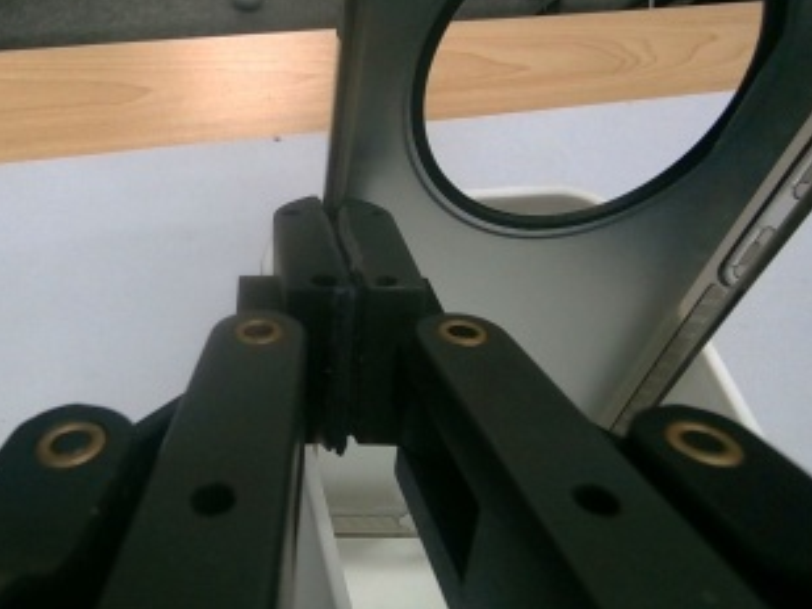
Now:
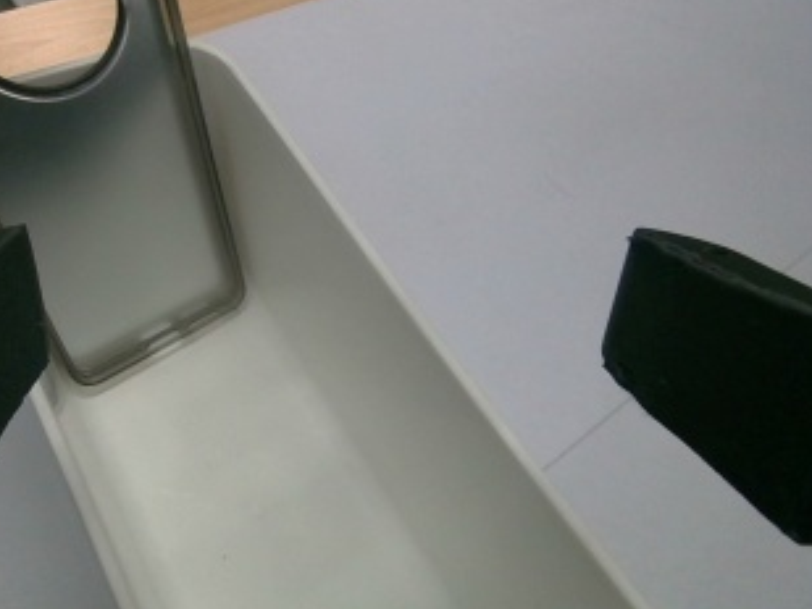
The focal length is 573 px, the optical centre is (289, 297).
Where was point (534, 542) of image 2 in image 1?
out of view
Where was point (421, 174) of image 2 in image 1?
[734, 368]
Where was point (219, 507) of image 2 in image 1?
out of view
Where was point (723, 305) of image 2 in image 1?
on the gripper
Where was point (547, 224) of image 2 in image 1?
out of view
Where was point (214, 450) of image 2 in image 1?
out of view
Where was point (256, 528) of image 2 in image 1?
out of view
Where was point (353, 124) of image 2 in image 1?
hidden
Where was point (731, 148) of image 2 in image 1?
out of view
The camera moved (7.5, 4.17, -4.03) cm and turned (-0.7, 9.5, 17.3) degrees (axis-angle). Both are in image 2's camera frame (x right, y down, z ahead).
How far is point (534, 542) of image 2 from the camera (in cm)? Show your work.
Match in image 1: out of view, so can't triangulate
Depth ≈ 14.2 cm
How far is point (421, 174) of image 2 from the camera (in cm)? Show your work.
Match in image 1: (734, 368)
Lens distortion: small
With the camera's turn undone = (734, 368) rotated by (0.7, -9.5, -17.3) degrees = (599, 246)
Shift in x = 599 - 421 = 178 px
Pixels from centre = 599 - 289 = 310 px
Depth = (focal length * move right - pixels from centre * move ahead) / shift = (573 * 7.5 - 310 * (-4.03)) / 178 = (4297.5 - (-1249.3)) / 178 = 5546.8 / 178 = 31.2 cm
